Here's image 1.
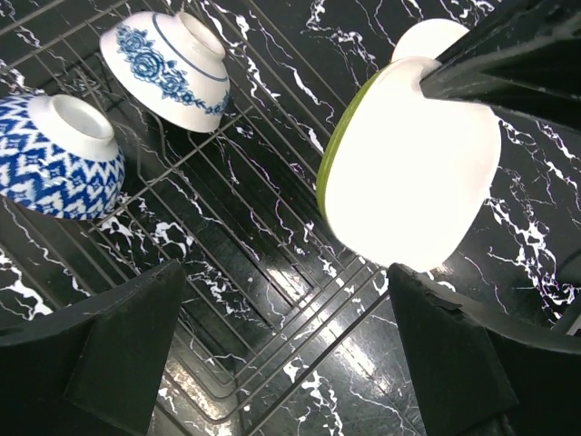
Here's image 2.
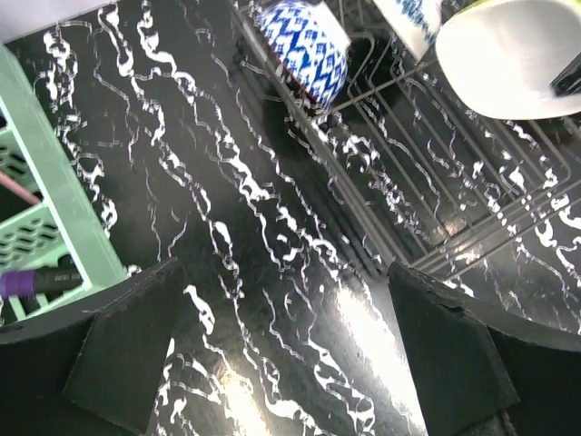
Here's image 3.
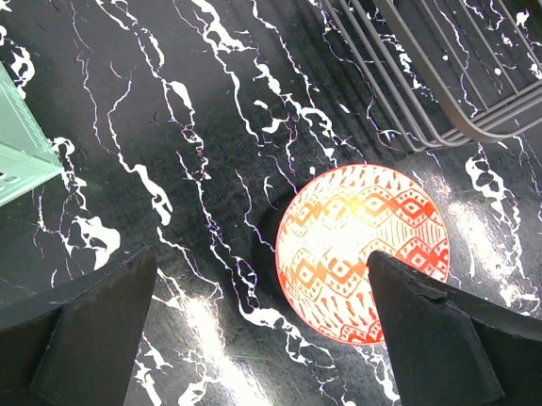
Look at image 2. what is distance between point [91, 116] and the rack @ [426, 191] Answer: 40.1 cm.
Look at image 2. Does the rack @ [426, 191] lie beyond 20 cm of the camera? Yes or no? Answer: Yes.
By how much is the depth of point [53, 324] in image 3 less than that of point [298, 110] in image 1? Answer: 33.0 cm.
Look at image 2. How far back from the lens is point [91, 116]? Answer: 41.1 cm.
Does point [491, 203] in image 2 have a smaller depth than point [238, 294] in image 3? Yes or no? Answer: No.
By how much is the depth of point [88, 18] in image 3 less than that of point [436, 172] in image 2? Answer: 11.8 cm.
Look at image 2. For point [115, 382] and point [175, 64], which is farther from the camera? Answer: Point [175, 64].
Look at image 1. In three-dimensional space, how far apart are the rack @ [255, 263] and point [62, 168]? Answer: 19.3 cm.
